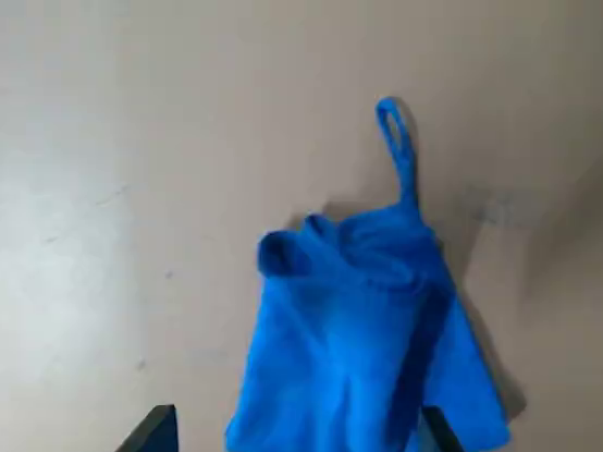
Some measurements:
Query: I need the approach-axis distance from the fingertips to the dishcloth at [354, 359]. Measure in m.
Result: 0.045
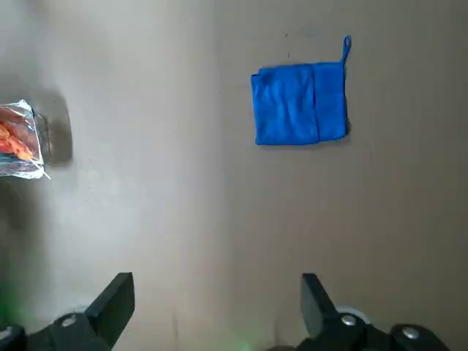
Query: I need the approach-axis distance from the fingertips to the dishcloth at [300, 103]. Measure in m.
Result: 0.396
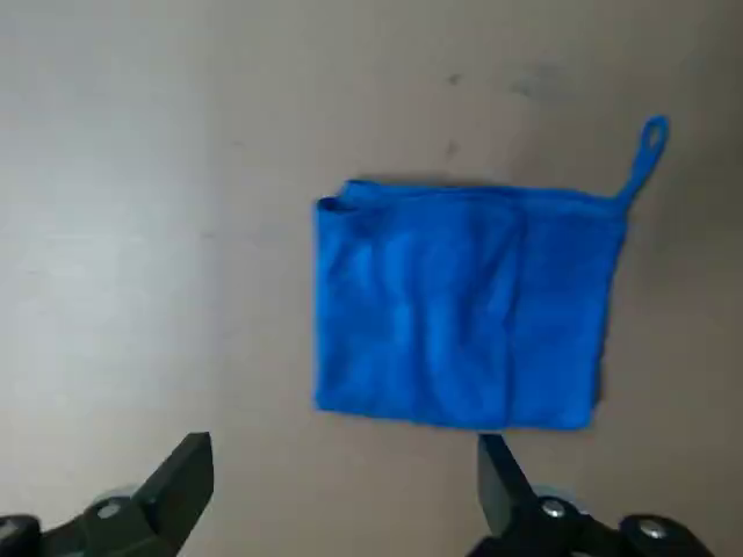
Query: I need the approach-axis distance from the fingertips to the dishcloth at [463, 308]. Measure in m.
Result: 0.105
